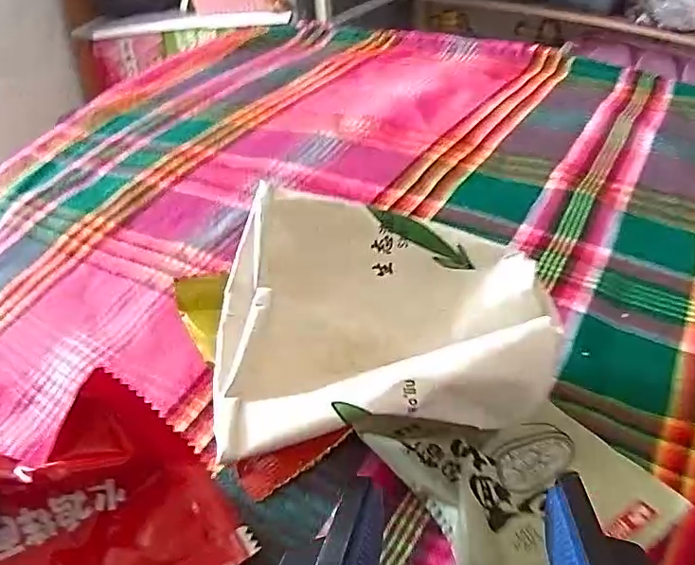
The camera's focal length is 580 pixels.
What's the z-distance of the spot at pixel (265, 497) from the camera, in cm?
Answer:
15.3 cm
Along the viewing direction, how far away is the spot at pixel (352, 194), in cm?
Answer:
26.9 cm
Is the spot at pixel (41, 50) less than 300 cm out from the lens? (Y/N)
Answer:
Y
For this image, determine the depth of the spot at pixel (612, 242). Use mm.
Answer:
220 mm
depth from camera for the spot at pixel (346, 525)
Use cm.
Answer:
9.7 cm
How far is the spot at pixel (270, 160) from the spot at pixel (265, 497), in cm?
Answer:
20.0 cm
